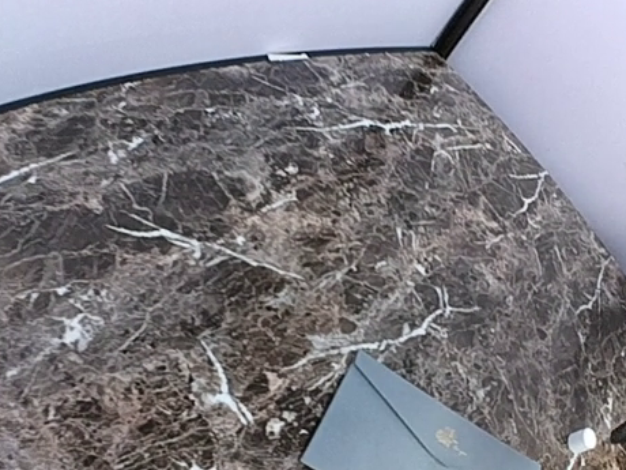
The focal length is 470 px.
Relative to the camera, point (334, 225) is deeper than point (440, 435) by 99 mm.
Point (351, 380) lies at roughly 358 mm from the camera.
Depth comparison of point (402, 387) and point (114, 76): the farther is point (114, 76).
Point (551, 372) is at a depth of 450 mm.
Point (305, 221) is at a depth of 440 mm.
